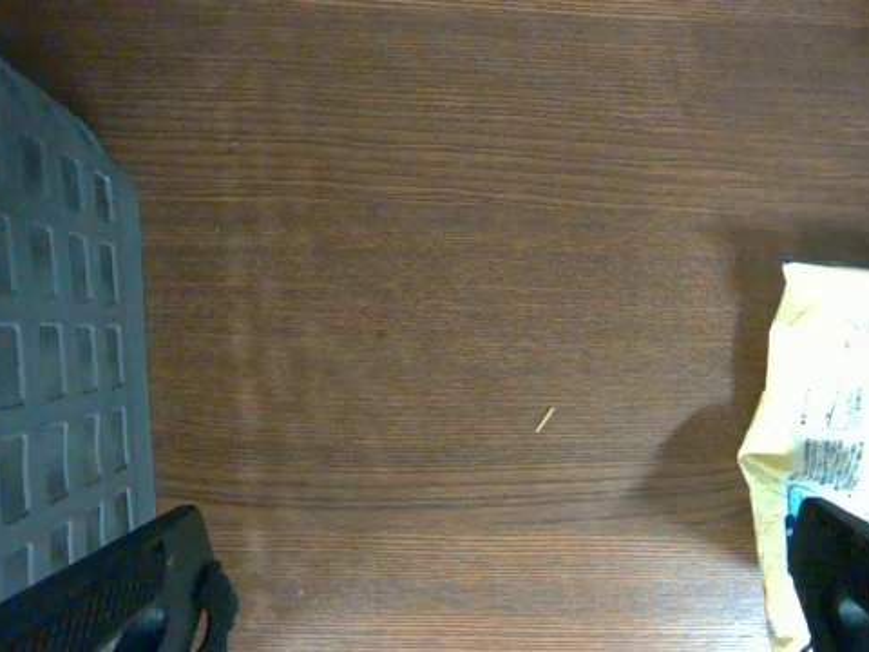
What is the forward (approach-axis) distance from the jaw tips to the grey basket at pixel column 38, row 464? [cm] 10.1 cm
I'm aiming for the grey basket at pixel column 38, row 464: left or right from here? left
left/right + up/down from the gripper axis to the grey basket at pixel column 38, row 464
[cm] left by 17.4 cm / down by 6.9 cm
